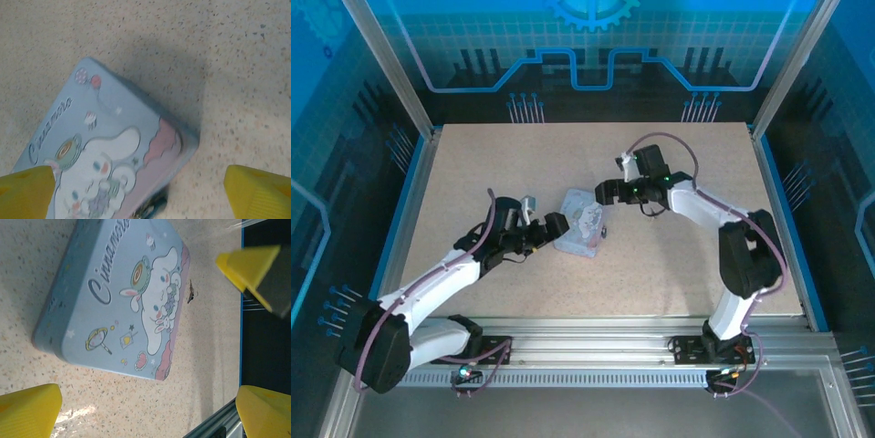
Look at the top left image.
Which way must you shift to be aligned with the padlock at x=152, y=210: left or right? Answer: right
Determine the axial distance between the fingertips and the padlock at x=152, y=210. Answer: about 4.7 centimetres
